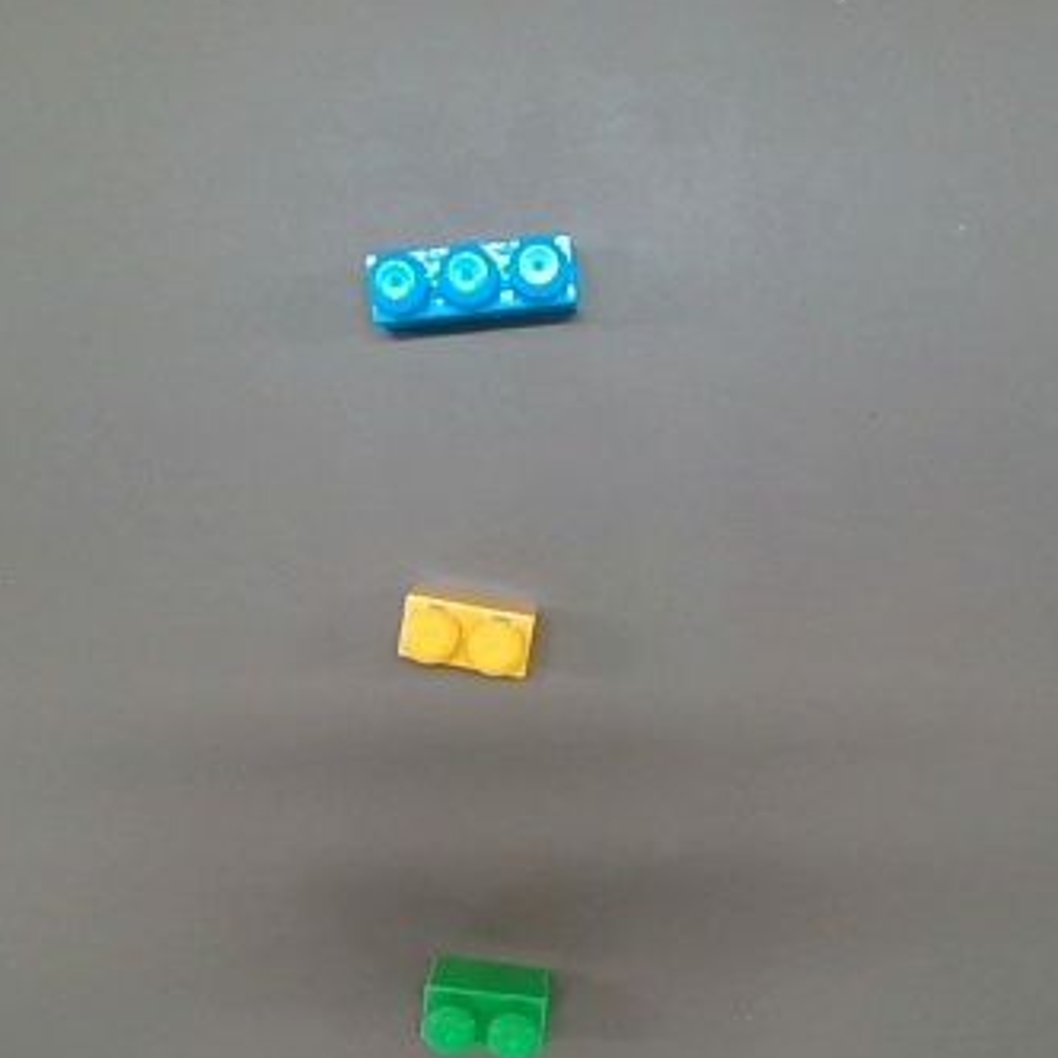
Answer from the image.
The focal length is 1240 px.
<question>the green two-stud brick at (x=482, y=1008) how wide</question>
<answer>~2.6 in</answer>
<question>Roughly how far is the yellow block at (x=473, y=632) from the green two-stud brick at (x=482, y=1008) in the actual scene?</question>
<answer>~7.6 in</answer>
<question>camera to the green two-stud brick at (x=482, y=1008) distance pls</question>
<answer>~24.7 in</answer>
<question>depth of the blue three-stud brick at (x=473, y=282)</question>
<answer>~21.8 in</answer>
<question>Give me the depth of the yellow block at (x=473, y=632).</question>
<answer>~23.4 in</answer>
